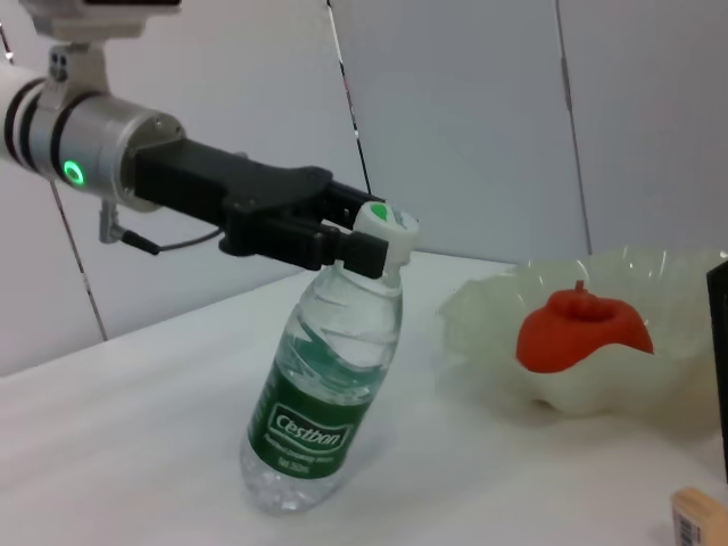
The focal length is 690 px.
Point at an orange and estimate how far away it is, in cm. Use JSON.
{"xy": [580, 330], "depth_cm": 43.1}
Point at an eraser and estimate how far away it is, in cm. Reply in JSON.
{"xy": [696, 518], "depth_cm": 27.7}
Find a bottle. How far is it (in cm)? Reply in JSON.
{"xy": [324, 388], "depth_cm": 34.8}
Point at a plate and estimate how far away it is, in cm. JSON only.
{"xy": [637, 393], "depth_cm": 39.8}
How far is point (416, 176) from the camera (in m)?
0.893
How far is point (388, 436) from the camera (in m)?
0.459
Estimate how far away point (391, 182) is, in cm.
94.8
